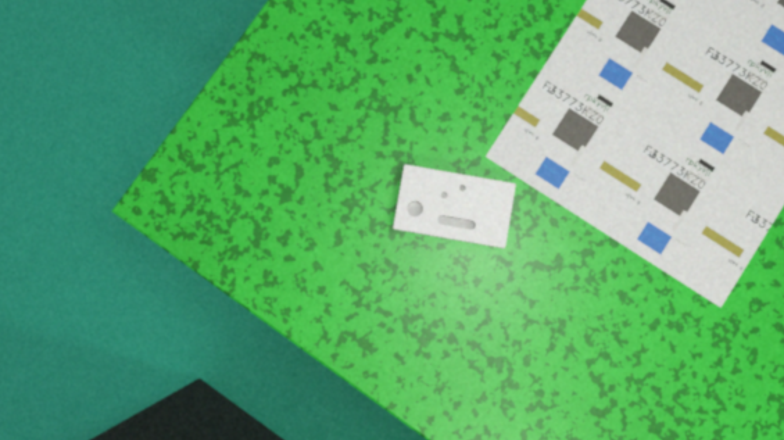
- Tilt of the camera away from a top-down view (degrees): 4
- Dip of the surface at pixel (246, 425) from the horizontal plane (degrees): 90
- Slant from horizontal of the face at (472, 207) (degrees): 0
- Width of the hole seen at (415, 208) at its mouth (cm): 1.2
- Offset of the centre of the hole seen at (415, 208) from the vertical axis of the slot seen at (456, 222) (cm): 3.2
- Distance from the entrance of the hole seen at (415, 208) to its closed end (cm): 1.3
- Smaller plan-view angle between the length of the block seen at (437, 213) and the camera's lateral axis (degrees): 10
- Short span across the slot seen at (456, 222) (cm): 0.7
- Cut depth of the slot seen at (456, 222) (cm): 1.2
